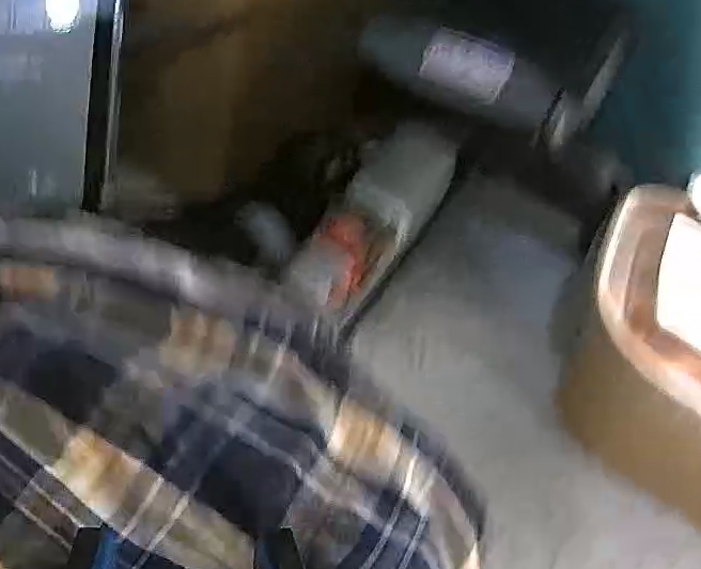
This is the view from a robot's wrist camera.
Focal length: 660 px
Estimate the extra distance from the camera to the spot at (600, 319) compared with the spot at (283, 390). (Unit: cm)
5.9 cm.
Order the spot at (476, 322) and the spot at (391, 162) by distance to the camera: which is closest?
The spot at (391, 162).
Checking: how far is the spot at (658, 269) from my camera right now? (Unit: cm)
22.6 cm.
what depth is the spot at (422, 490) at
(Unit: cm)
15.2 cm.
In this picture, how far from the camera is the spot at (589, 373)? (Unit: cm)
22.1 cm.
